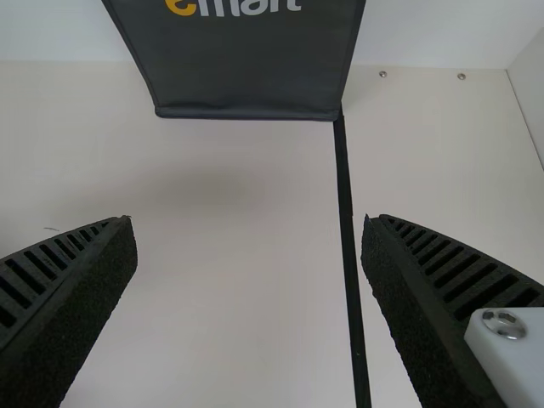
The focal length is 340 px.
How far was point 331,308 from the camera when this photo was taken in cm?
41.8

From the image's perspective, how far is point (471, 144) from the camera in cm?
52.7

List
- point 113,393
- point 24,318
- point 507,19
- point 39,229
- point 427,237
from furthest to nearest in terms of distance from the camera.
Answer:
point 507,19 > point 39,229 > point 113,393 > point 427,237 > point 24,318

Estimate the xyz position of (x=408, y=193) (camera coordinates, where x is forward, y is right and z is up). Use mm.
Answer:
(488, 199, 15)

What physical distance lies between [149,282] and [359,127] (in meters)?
0.390

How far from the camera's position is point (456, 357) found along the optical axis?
0.062m

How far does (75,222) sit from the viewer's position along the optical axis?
0.464 meters

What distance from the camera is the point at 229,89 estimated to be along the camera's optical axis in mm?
498

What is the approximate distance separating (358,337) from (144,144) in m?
0.413

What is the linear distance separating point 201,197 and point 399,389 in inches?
13.78

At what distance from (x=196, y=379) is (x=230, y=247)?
162mm

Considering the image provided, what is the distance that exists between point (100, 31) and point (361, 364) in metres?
0.631

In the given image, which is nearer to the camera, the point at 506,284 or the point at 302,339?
the point at 506,284

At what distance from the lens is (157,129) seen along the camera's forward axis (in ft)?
1.744

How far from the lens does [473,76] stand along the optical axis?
0.588 meters

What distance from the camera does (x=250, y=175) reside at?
0.498 metres

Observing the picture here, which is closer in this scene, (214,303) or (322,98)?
(214,303)

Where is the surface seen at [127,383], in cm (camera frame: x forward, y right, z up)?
(38.1, -16.8, -20.8)

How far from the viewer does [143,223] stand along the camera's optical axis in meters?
0.464

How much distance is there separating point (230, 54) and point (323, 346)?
389 mm

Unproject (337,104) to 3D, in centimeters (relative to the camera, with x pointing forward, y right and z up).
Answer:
(52.1, 10.0, 15.4)

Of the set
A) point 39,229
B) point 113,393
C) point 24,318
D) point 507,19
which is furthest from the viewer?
point 507,19

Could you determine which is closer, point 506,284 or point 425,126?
point 506,284
